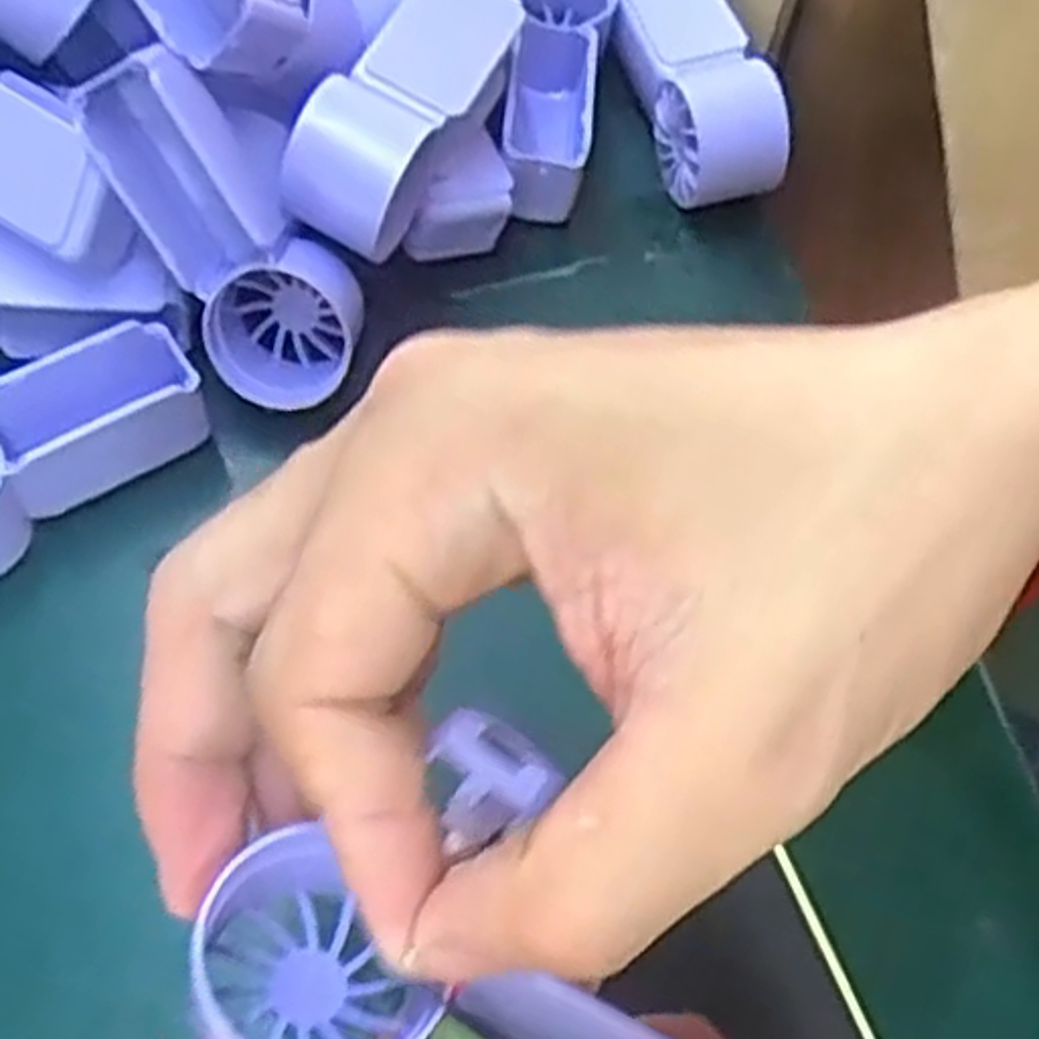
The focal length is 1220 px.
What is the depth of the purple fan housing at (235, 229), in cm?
33.4
